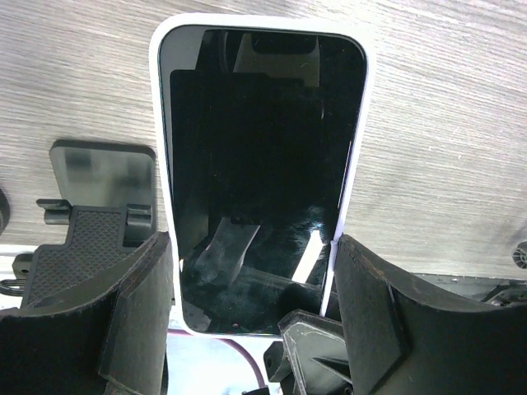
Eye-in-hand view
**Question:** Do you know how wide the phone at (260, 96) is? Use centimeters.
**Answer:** Around 7.4 centimeters, I'd say.

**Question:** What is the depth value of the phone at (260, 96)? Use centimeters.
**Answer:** Close to 10.7 centimeters.

